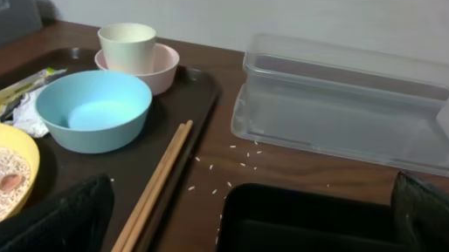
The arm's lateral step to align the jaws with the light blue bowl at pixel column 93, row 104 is 0.198 m to the left.
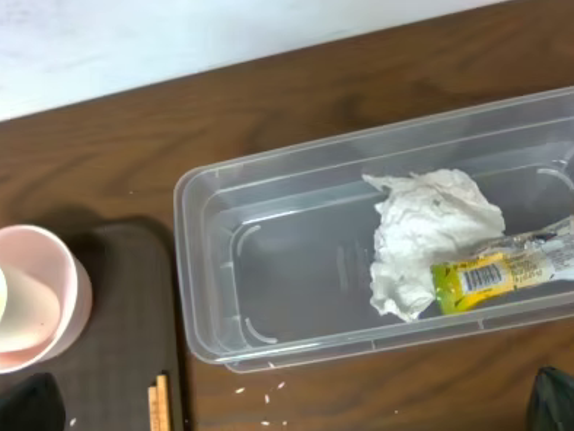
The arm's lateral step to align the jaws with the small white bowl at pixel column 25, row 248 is 0.223 m to the left.
